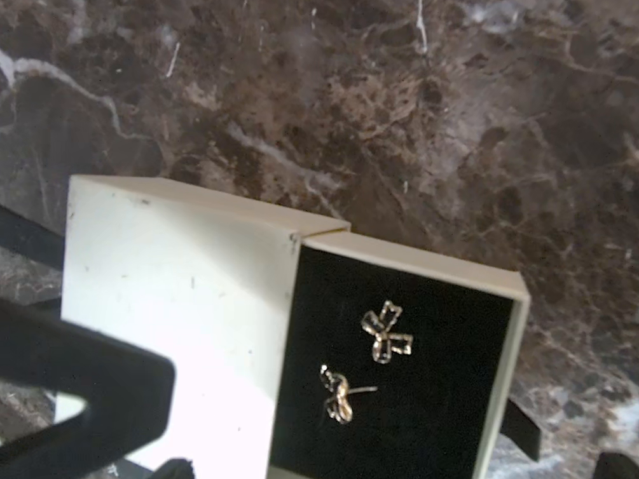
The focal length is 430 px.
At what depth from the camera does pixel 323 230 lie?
0.418 feet

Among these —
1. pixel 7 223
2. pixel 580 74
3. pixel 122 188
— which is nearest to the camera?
pixel 580 74

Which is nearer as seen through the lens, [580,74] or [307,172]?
[580,74]

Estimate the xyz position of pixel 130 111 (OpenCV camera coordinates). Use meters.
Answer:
(-0.071, -0.047, 0.182)

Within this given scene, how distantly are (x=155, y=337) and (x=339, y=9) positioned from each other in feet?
0.37

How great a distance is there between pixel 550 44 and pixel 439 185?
5.1 centimetres

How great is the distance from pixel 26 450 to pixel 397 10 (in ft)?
0.45

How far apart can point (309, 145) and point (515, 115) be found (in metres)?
0.07

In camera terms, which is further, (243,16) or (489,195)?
(243,16)

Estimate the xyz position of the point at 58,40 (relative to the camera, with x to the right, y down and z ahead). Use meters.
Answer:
(-0.103, -0.075, 0.193)

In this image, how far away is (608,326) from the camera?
0.378 feet

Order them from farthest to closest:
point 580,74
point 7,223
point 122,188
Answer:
point 7,223
point 122,188
point 580,74

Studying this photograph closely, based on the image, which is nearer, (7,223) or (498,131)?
(498,131)

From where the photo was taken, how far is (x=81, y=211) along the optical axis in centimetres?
14.4

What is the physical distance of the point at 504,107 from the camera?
0.12m

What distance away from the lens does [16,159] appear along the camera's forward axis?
20.9cm

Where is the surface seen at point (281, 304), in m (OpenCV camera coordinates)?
(-0.009, 0.016, 0.118)

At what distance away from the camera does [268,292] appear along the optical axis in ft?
0.39

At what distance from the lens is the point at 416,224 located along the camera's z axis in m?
0.14

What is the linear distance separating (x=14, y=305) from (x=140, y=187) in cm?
6.6

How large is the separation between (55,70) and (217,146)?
8.1cm

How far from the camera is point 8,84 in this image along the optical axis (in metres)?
0.21

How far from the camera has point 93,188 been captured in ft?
0.46
